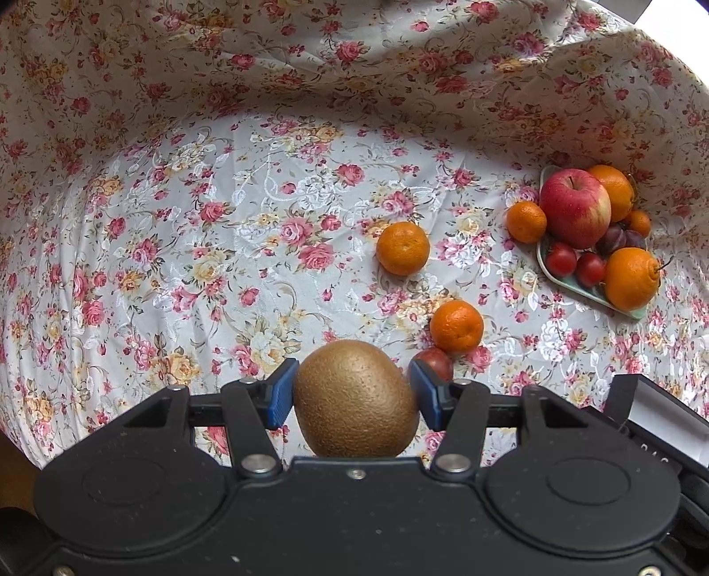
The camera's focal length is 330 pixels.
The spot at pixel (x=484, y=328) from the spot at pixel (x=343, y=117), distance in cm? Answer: ~25.8 cm
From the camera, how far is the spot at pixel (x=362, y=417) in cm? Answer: ~10.9 cm
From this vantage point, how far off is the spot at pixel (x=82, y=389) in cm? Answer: ~21.0 cm
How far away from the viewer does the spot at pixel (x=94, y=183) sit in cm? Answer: ~27.0 cm
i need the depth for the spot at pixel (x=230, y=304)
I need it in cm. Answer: ~26.2 cm
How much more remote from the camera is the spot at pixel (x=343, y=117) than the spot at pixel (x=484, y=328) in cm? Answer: ~4.7 cm
